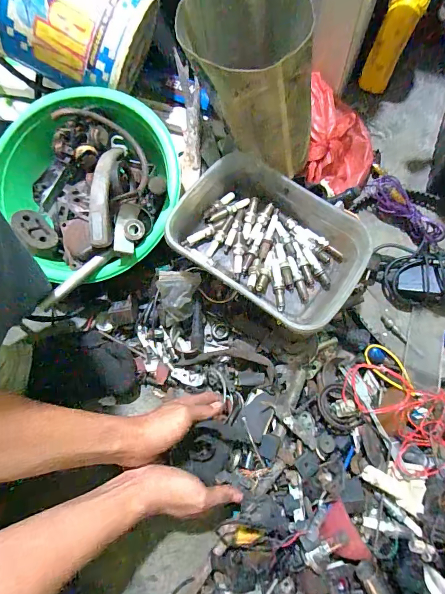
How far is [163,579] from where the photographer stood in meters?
0.494

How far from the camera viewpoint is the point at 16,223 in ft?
1.715

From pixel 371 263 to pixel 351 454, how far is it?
277 millimetres

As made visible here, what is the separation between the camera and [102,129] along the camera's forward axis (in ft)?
1.693

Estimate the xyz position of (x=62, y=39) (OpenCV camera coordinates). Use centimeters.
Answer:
(-20.7, -33.6, 47.4)

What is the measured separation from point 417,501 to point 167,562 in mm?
334

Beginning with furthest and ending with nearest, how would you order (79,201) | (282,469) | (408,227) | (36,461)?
(408,227), (79,201), (282,469), (36,461)

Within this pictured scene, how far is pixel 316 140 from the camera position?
0.559 meters

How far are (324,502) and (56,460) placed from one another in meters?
0.305

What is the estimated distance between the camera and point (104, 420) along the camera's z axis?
0.396m

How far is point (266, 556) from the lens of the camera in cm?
46.6

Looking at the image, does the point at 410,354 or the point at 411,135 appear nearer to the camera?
the point at 410,354

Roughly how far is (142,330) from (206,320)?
98mm

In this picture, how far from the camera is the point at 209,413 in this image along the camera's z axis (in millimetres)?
455

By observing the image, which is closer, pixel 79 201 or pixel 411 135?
pixel 79 201

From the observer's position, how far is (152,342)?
1.853 ft

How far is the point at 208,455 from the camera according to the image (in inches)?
18.86

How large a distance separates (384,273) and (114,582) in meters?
0.577

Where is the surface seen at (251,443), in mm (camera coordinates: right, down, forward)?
(38, 188, 476)

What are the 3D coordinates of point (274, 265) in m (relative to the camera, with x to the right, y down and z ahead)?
(0.073, -0.044, 0.504)

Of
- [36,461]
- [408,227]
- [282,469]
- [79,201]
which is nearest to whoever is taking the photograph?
[36,461]

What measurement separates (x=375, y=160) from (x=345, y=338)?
339 millimetres
